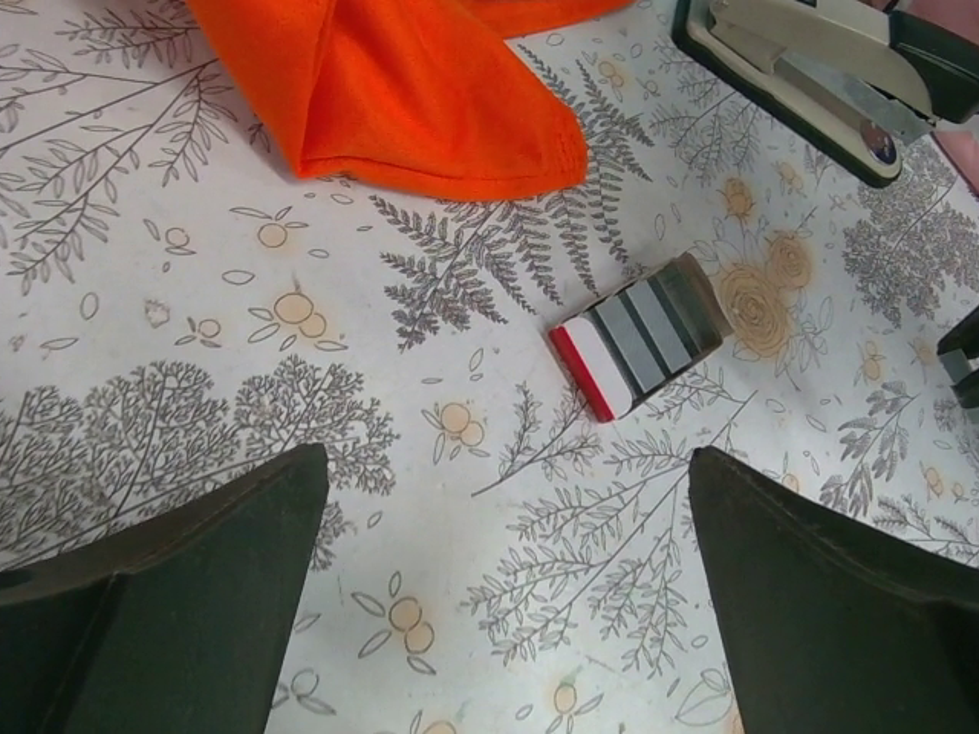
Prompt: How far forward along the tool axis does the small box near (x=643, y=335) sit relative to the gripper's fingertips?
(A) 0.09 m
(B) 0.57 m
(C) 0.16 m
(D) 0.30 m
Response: (A) 0.09 m

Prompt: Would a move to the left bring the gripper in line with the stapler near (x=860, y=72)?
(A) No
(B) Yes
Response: (A) No

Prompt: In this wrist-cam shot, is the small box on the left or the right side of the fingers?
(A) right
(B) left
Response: (A) right

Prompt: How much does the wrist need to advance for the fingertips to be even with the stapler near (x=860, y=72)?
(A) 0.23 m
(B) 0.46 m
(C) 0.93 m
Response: (A) 0.23 m

